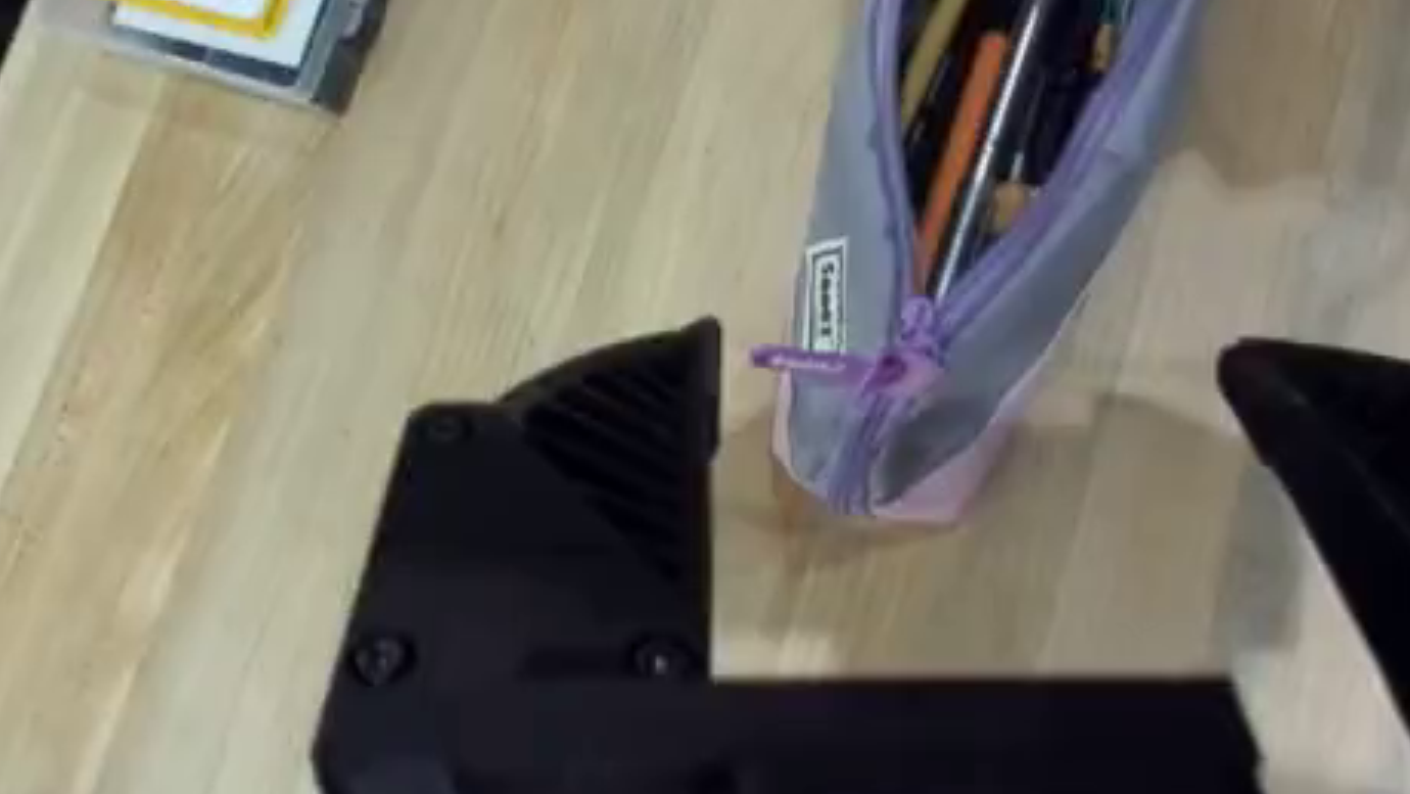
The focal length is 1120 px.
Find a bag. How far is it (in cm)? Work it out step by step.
Location: (908, 369)
Opposite edges: (825, 132), (1119, 230)
Span in pixels = √((1119 − 825)² + (230 − 132)²) = 310 px
Real span ≈ 9.1 cm
Distance from the camera = focal length × real span / span in pixels = 1120 × 9.1 / 310 = 32.9 cm
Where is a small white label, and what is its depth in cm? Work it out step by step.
Location: (829, 252)
Opposite edges: (824, 243), (824, 351)
Span in pixels = 351 − 243 = 108 px
Real span ≈ 3.5 cm
Distance from the camera = focal length × real span / span in pixels = 1120 × 3.5 / 108 = 36.3 cm
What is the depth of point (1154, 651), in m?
0.365
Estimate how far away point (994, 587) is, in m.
0.379
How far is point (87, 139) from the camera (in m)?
0.491
